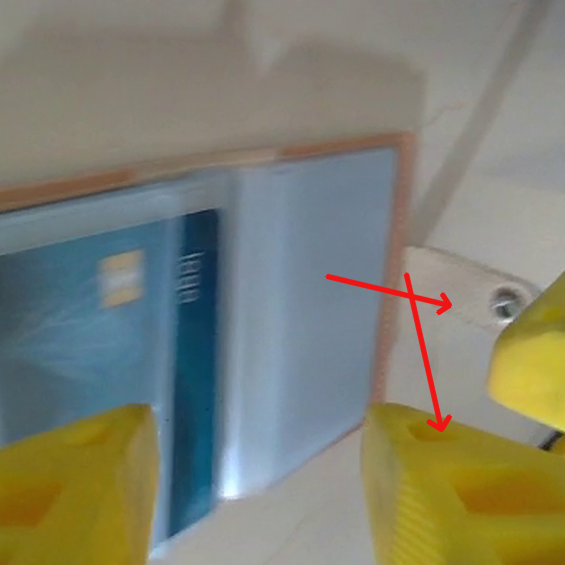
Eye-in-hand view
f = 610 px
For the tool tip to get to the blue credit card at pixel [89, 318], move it 3.4cm left, 0.0cm up and 3.0cm forward.
